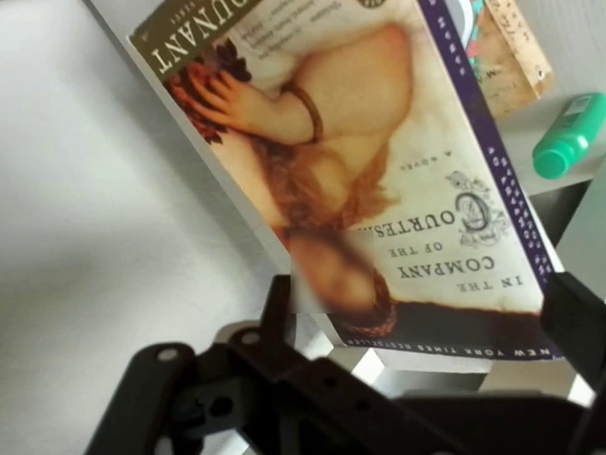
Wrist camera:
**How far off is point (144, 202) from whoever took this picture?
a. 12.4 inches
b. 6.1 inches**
a

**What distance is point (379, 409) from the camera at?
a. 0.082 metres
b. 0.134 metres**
a

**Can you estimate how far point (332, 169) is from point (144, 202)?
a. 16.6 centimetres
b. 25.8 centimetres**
a

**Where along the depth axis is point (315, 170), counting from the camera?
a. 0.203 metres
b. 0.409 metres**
a

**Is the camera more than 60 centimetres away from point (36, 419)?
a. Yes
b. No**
b

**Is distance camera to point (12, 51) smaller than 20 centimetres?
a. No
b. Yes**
a

